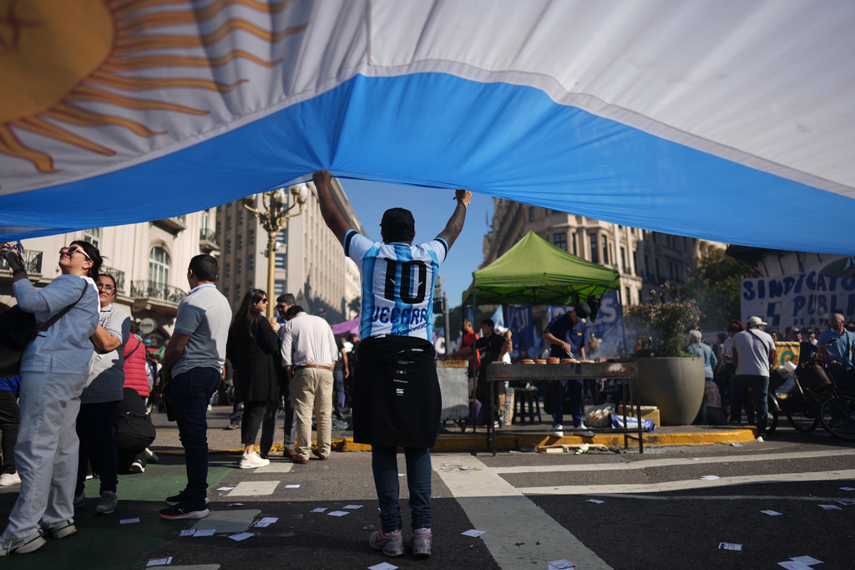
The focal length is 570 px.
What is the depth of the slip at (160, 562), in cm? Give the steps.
Endpoints: (146, 563), (172, 560)
Real size ≈ 12.4 cm
Size in pixels = √((172 - 146)² + (563 - 560)²) = 26 px
Distance = focal length × real size / size in pixels = 570 × 12.4 / 26 = 271.8 cm
